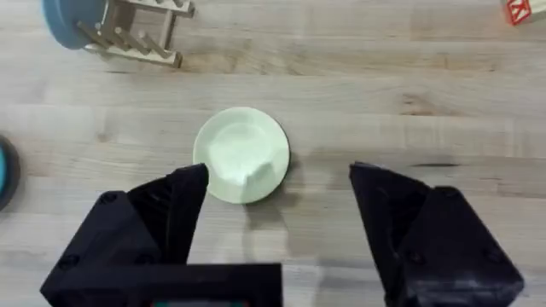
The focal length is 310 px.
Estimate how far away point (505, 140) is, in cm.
36.0
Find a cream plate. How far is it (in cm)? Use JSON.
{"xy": [243, 153], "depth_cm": 37.1}
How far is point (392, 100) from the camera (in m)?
0.372
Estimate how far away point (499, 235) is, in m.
0.351
